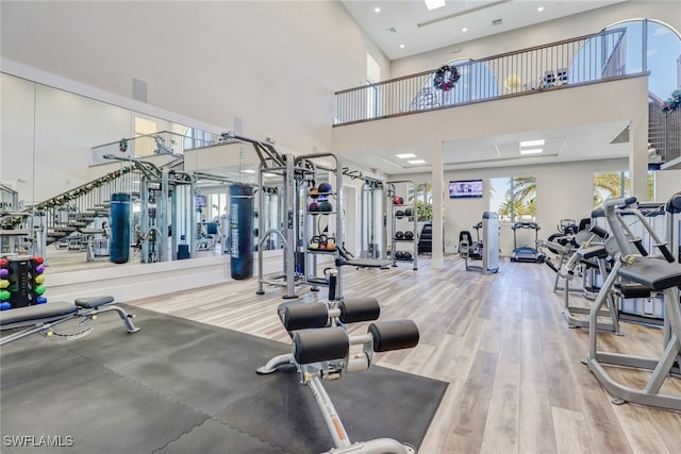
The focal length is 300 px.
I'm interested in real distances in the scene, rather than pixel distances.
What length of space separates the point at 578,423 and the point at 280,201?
5938mm

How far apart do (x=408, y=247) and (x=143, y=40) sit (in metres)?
8.42

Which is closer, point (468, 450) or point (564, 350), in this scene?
point (468, 450)

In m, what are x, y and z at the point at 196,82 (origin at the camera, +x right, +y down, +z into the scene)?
(-2.34, -2.35, 4.87)

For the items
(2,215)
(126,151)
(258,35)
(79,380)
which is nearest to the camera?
(79,380)

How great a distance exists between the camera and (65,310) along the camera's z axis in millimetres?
2369

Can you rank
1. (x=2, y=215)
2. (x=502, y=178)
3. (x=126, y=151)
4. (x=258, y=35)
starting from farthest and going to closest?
(x=502, y=178) → (x=258, y=35) → (x=126, y=151) → (x=2, y=215)

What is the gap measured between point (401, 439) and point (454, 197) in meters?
10.4

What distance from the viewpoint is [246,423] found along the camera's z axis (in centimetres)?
159

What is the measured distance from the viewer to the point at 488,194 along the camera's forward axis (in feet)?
34.3

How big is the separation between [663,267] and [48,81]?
5681 mm

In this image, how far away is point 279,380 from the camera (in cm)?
203

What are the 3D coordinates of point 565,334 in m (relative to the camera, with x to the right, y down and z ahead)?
(2.17, 1.03, 2.89)

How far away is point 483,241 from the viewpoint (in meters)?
6.37

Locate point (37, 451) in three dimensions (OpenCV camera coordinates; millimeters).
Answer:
(-1406, 1043, 1396)

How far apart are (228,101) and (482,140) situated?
5657 mm

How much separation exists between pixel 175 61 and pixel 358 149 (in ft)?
15.8

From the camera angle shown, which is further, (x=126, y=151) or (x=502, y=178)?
(x=502, y=178)

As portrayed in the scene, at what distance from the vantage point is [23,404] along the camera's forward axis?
5.70 ft

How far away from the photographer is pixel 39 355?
2393 mm

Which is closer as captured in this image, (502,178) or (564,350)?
(564,350)

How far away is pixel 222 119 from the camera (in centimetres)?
535

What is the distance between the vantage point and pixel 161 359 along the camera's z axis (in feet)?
7.63
